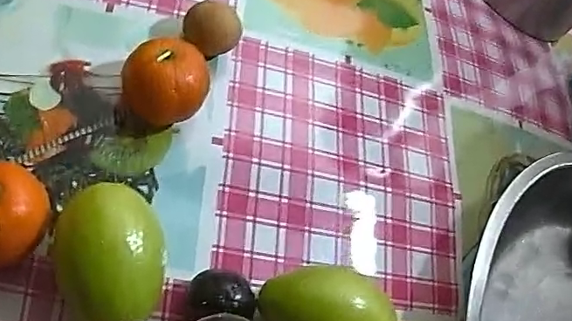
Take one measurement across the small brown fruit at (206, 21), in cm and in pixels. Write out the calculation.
Actual size ≈ 2.7 cm
Edge pixels: (190, 7), (235, 47)
Size in the image = √((235 − 190)² + (47 − 7)²) = 60 px
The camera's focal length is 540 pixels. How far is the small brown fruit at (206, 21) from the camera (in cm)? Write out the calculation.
Depth = focal length × actual size / size in the image = 540 × 2.7 / 60 = 24.3 cm
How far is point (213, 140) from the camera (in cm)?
23.0
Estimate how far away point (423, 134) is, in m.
0.263
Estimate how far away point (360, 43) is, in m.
0.272
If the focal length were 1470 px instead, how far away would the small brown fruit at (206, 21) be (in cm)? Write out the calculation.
Depth = focal length × actual size / size in the image = 1470 × 2.7 / 60 = 66.2 cm
